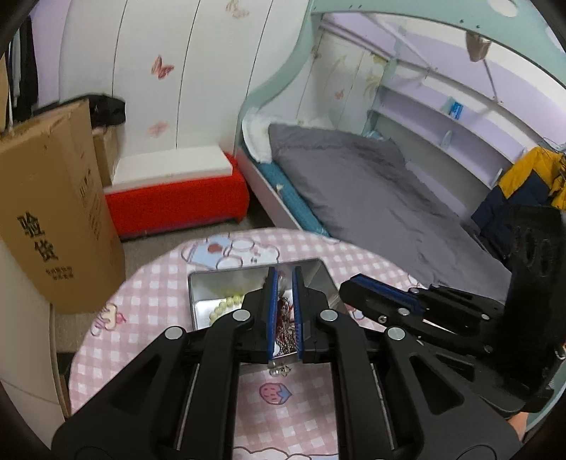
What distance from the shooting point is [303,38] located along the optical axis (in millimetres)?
991

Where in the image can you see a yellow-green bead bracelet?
(224, 306)

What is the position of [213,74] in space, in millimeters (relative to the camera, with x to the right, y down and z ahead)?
(-392, -784, 963)

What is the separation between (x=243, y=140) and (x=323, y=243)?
1.038 meters

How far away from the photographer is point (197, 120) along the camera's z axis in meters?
1.106

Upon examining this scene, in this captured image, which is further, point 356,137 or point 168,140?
point 356,137

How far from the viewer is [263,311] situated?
0.083 m

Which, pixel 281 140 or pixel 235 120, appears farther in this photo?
pixel 235 120

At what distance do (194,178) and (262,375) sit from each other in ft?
3.276

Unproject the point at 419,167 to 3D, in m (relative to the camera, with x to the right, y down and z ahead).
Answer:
(1.049, -0.396, 1.449)

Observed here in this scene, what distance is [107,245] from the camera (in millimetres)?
667

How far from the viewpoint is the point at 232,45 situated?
88.9 centimetres

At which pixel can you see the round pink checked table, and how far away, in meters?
[149, 283], 0.225 meters

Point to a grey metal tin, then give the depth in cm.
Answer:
(197, 287), 20.2 cm

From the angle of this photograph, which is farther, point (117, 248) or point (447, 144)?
point (447, 144)

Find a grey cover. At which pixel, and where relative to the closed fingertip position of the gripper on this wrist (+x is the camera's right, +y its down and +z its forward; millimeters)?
(371, 198), offset (395, -126, 814)

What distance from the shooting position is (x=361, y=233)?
76.2cm

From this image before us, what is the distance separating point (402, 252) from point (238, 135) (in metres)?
1.113

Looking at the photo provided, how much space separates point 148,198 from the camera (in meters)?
0.889

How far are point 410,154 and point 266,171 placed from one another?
1209mm

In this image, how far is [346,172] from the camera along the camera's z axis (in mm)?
1063

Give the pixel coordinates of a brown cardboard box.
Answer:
(46, 220)
